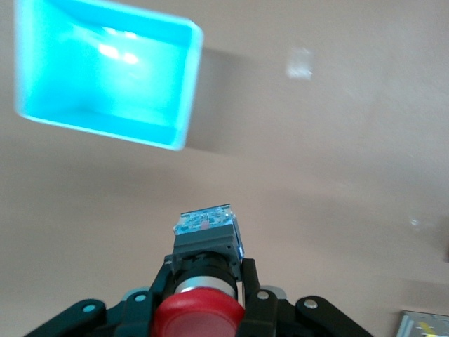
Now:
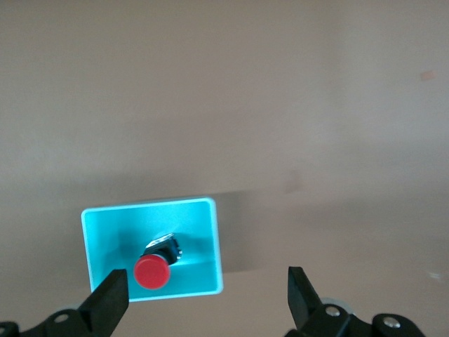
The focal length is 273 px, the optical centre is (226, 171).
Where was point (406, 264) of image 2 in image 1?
[389, 201]
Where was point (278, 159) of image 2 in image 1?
[294, 27]
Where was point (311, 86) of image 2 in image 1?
out of view
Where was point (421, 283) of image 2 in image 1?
[395, 226]
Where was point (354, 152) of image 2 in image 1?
[386, 50]
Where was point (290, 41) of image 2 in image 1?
out of view
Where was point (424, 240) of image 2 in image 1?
[419, 181]
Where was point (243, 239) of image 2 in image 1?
[221, 114]
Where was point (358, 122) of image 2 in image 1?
[408, 11]
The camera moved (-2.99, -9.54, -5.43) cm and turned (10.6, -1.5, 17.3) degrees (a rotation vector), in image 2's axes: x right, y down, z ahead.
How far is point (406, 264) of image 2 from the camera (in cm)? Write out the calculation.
Match in image 1: (389, 201)
Lens distortion: small
Without the rotation = (389, 201) rotated by (-10.6, 1.5, -17.3) degrees = (412, 200)
Parallax in y = 200 - 264 = -64 px
Pixels from centre = 200 - 171 = 29 px
Depth = (focal length · move down - pixels from centre · move ahead) / parallax = (273 · (-9.54) - 29 · (-5.43)) / (-64) = (-2604.42 - (-157.47)) / (-64) = -2446.95 / (-64) = 38.2 cm
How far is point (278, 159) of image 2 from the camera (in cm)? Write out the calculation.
Match in image 1: (294, 27)
Lens distortion: small
Without the rotation = (294, 27) rotated by (-10.6, 1.5, -17.3) degrees = (260, 72)
Parallax in y = 72 - 159 = -87 px
Pixels from centre = 72 - 171 = -99 px
Depth = (focal length · move down - pixels from centre · move ahead) / parallax = (273 · (-9.54) - (-99) · (-5.43)) / (-87) = (-2604.42 - 537.57) / (-87) = -3141.99 / (-87) = 36.1 cm
